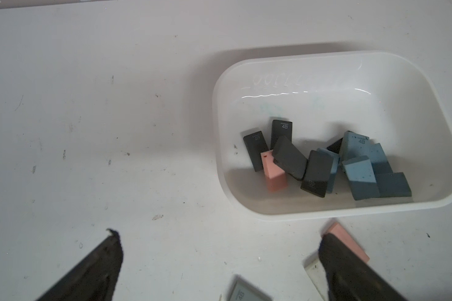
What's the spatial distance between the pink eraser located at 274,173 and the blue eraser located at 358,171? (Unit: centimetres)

approx. 8.6 centimeters

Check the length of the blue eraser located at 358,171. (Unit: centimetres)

approx. 4.6 centimeters

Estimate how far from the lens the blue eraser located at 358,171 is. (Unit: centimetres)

approx. 22.0 centimeters

